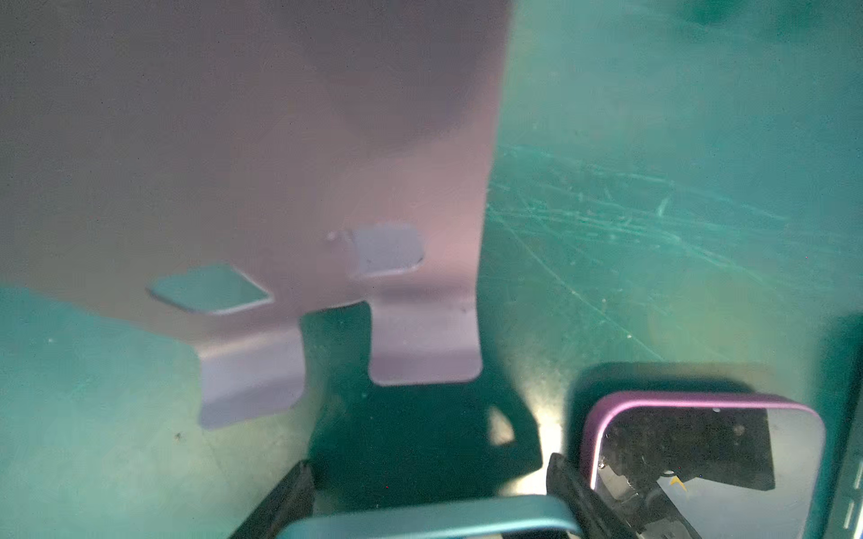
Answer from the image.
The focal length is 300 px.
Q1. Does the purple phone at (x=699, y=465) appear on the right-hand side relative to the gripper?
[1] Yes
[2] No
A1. 1

